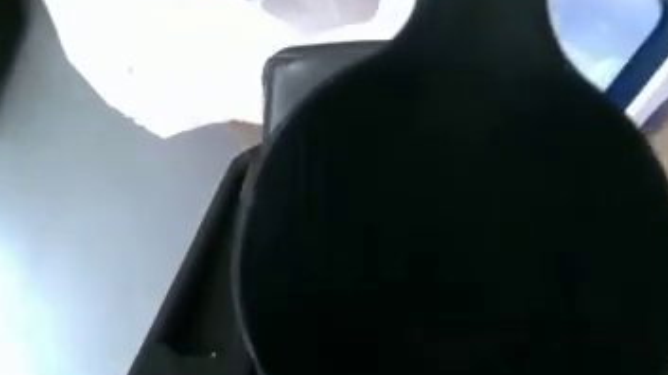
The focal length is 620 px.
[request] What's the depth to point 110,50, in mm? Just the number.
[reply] 311
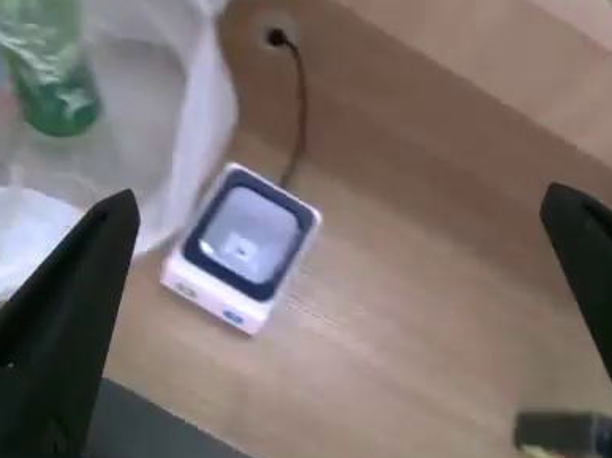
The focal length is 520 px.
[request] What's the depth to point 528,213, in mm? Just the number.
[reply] 572
